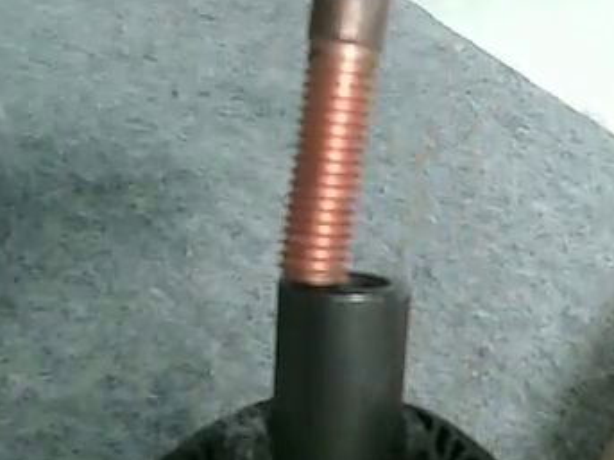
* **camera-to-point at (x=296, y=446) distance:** 10.2 cm
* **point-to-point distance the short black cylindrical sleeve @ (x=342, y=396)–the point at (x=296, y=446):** 1.0 cm
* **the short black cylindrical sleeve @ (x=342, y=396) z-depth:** 9.8 cm
